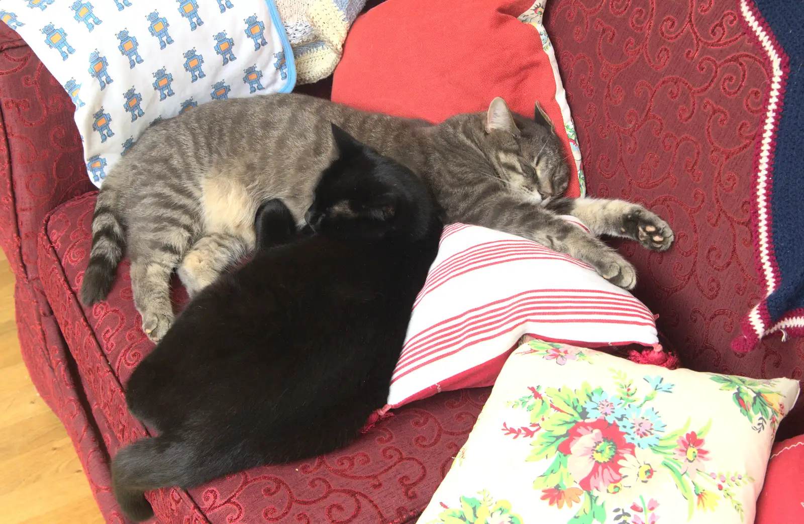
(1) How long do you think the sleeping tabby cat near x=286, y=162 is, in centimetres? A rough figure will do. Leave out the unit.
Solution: 77
